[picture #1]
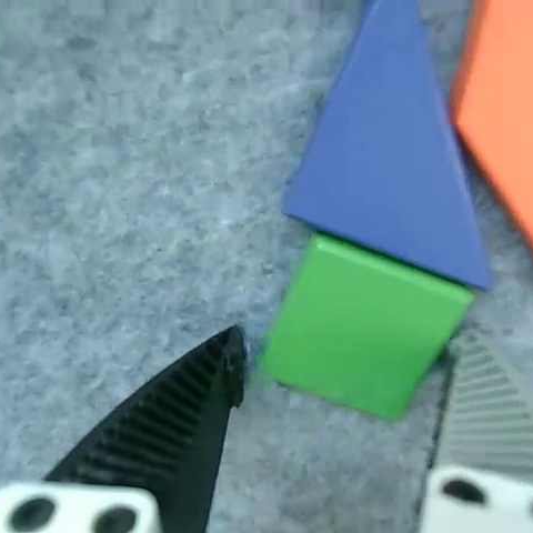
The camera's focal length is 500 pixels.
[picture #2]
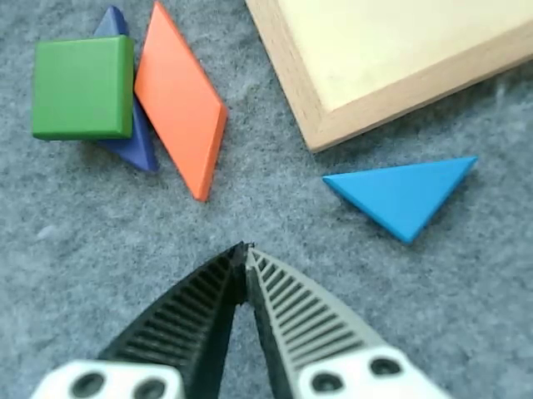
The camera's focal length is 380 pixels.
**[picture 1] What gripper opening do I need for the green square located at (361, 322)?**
about 33 mm

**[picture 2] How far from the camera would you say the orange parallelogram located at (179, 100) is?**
about 129 mm

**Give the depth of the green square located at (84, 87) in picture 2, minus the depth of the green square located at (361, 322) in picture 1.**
28 mm

